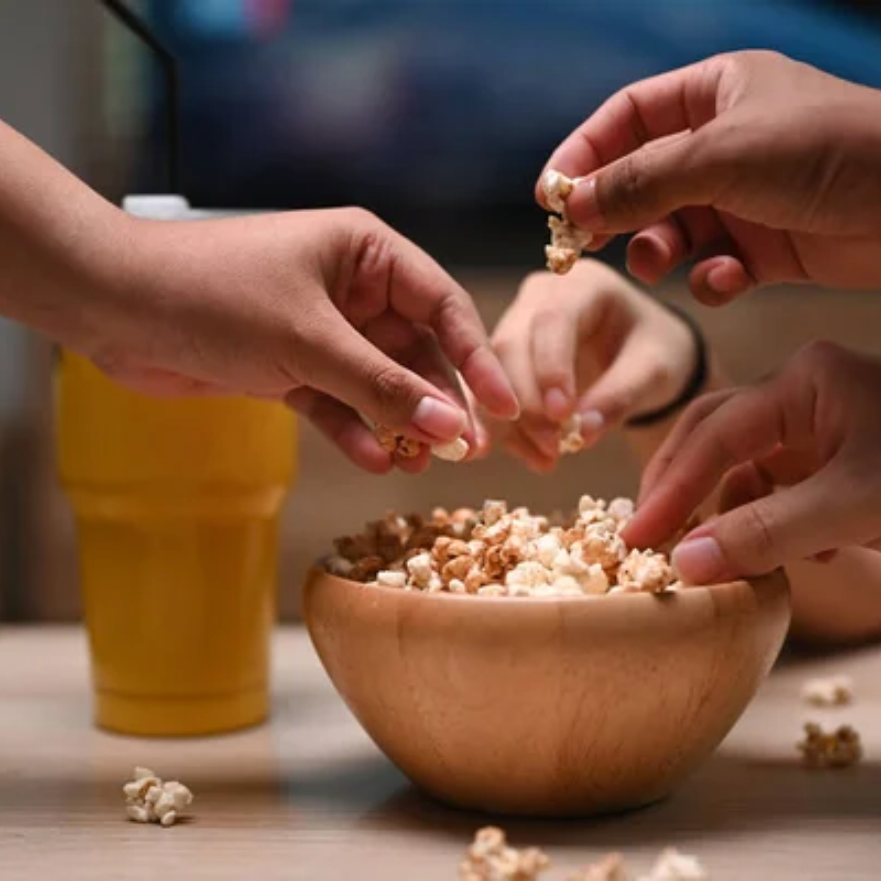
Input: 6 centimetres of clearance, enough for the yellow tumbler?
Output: Nope
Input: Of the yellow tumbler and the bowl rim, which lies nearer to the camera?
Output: The bowl rim
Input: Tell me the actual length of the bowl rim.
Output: 18.8 centimetres
